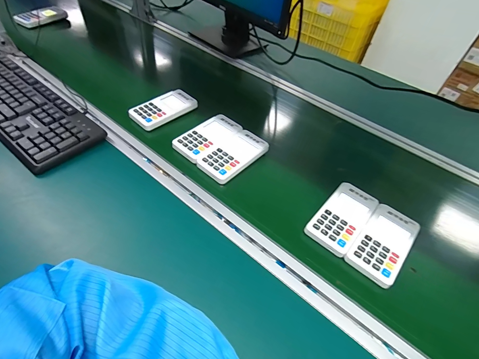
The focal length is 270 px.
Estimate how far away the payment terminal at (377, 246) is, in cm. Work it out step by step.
Endpoints: (404, 214), (365, 275)
True size ≈ 11.3 cm
Size in the image = √((404 − 365)² + (275 − 214)²) = 72 px
Distance from the camera = focal length × true size / size in the image = 270 × 11.3 / 72 = 42.4 cm
